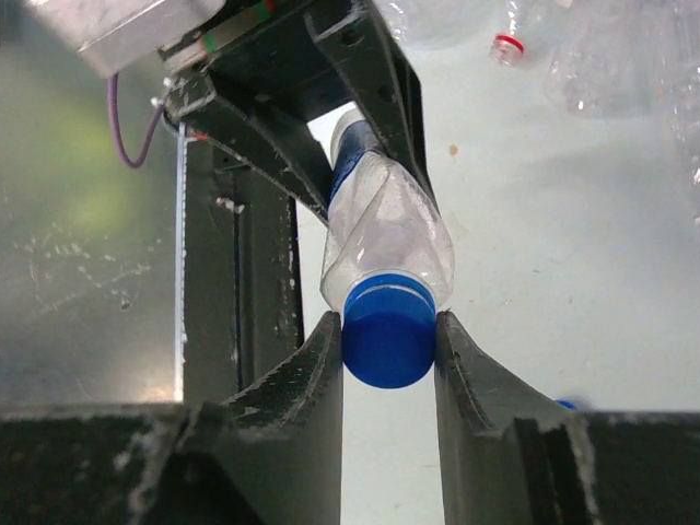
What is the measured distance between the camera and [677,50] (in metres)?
0.38

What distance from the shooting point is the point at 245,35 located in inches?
6.58

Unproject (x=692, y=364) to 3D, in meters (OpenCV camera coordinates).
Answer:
(0.273, 0.082, 0.348)

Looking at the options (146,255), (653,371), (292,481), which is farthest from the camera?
(146,255)

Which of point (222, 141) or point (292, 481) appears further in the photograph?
point (222, 141)

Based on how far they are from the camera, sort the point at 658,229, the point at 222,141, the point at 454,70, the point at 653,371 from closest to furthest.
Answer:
the point at 222,141 < the point at 653,371 < the point at 658,229 < the point at 454,70

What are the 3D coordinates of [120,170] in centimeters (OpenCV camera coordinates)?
(-26.1, -10.6, 56.5)

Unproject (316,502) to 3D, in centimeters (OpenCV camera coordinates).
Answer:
(-0.5, 4.0, 7.9)

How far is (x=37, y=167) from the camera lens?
604 millimetres

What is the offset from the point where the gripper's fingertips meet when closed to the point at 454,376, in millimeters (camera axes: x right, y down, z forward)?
(7, 4, -58)

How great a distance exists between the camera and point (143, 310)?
0.51m

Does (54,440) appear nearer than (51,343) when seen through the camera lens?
Yes

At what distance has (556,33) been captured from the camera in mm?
444

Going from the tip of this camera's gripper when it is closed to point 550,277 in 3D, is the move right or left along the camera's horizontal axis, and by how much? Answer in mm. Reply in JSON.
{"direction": "right", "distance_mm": 162}

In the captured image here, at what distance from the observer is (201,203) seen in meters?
0.52

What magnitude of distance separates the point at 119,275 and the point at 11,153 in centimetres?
24.8

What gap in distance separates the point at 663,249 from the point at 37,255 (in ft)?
2.13

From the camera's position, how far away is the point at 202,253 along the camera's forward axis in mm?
501

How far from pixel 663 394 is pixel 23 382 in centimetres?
61.8

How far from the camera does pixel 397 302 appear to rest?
0.13 metres

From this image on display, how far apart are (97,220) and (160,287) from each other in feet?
0.40

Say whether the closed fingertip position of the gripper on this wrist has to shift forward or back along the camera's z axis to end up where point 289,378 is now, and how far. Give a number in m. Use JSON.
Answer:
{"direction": "back", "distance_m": 0.056}

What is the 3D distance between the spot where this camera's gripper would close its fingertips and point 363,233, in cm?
4.9

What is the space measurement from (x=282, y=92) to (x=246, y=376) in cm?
31.1

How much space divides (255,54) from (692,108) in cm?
36.4

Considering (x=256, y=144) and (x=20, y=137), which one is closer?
(x=256, y=144)

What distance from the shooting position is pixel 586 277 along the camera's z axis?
15.27 inches
